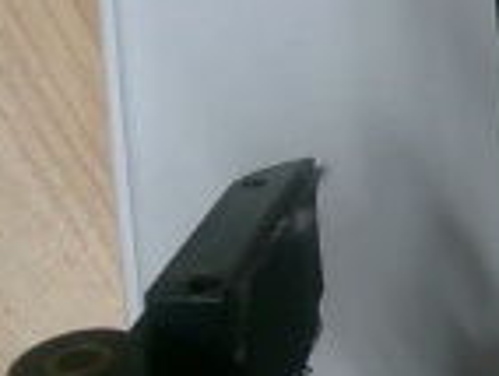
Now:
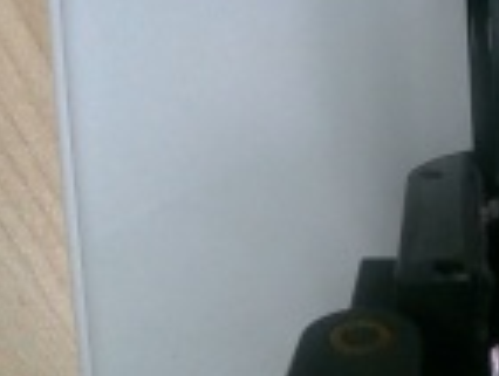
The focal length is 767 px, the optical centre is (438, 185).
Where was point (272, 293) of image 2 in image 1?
hidden
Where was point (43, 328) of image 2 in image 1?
[89, 285]
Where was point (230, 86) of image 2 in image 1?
[267, 39]
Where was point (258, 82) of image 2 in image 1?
[292, 35]
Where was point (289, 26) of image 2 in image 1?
out of view
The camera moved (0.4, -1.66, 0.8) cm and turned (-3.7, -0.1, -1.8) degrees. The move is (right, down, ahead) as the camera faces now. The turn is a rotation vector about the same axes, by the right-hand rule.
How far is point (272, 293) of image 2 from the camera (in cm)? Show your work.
Match in image 1: hidden, so can't triangulate
Depth by eye ≈ 13.8 cm
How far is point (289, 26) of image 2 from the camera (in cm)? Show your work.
Match in image 1: out of view, so can't triangulate
Depth by eye ≈ 13.3 cm
